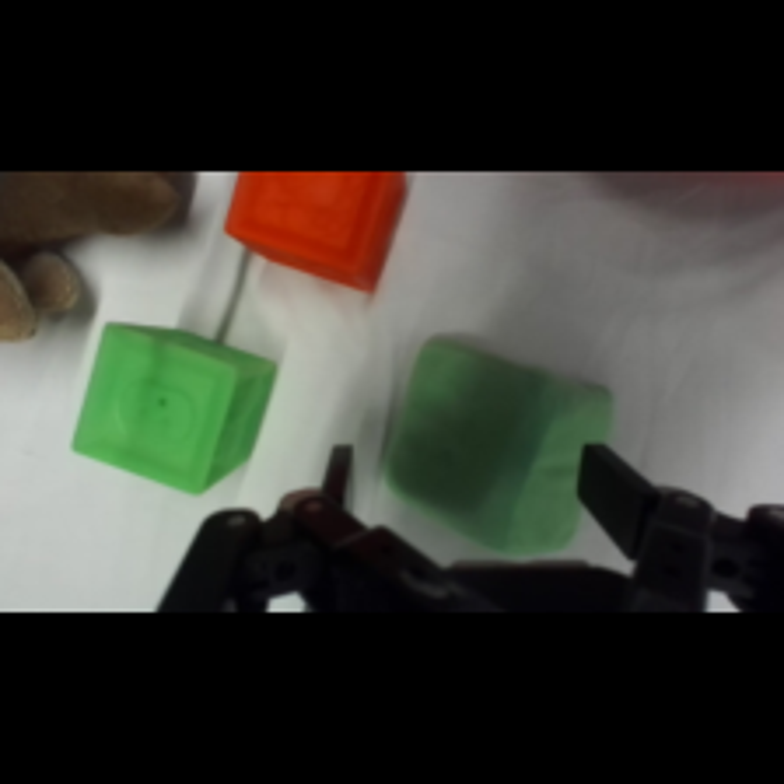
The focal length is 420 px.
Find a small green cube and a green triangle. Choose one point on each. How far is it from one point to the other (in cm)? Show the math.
Small green cube: pixel (173, 404), depth ≈ 17.2 cm
Green triangle: pixel (498, 446), depth ≈ 17.6 cm
Gap in the image plane ≈ 13.4 cm
Depth gap = 17.6 − 17.2 = 0.4 cm
Total distance = √(gap in the image plane² + depth gap²) = √(13.4² + 0.4²) = 13.4 cm
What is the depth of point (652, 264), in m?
0.20
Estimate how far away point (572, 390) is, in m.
0.18
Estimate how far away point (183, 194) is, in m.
0.21
